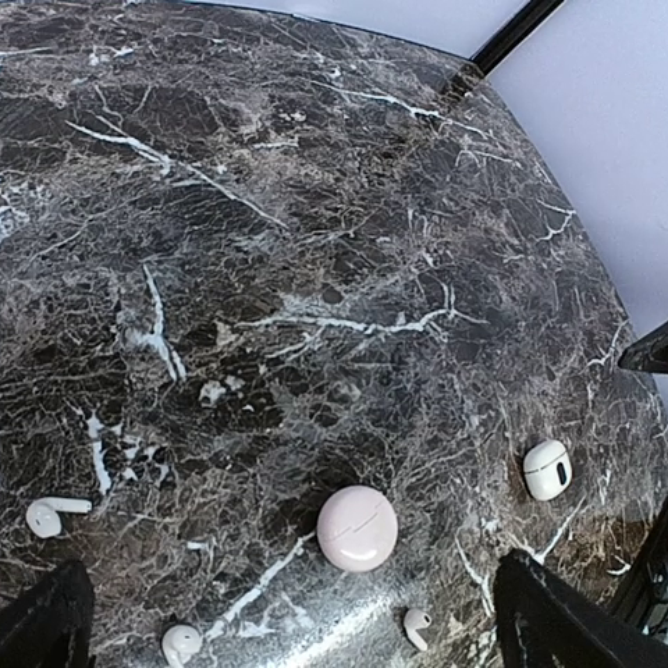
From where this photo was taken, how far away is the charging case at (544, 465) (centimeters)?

32.8cm

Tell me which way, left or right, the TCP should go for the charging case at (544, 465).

Right

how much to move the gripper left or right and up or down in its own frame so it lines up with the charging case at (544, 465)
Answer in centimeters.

Right by 20.1cm and down by 13.9cm

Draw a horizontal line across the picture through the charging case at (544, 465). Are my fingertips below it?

Yes

